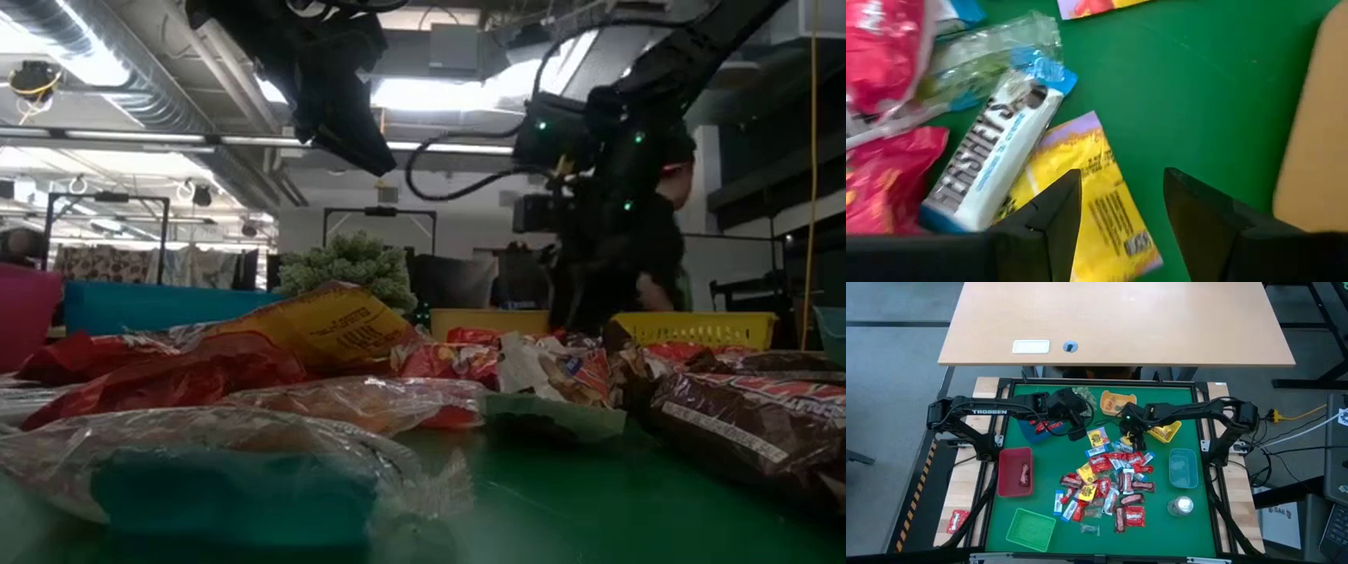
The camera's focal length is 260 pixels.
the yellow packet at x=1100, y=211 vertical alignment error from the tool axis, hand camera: Down 1.8 cm.
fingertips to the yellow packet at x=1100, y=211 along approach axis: 0.5 cm.
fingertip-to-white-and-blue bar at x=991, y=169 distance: 5.6 cm.
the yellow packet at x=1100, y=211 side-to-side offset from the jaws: Left 0.8 cm.
